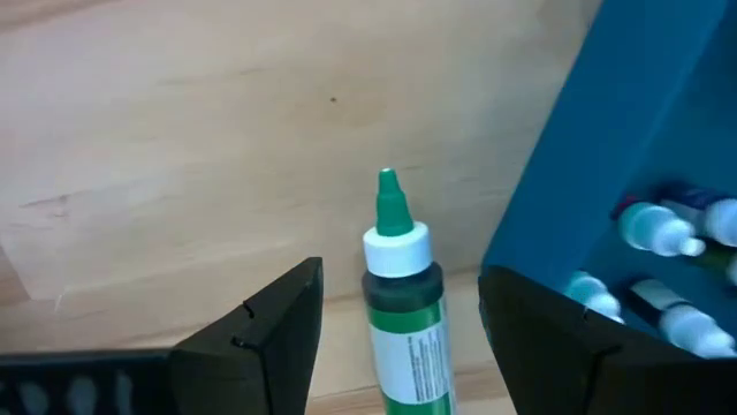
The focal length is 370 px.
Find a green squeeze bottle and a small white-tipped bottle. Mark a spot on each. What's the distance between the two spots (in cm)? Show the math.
Green squeeze bottle: pixel (403, 277), depth ≈ 14.5 cm
Small white-tipped bottle: pixel (656, 232), depth ≈ 13.5 cm
Difference across the image ≈ 9.4 cm
Depth difference = 14.5 − 13.5 = 1.0 cm
Distance = √(difference across the image² + depth difference²) = √(9.4² + 1.0²) = 9.5 cm
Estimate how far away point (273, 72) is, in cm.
15.0
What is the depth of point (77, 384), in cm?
3.5
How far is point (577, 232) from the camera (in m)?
0.11
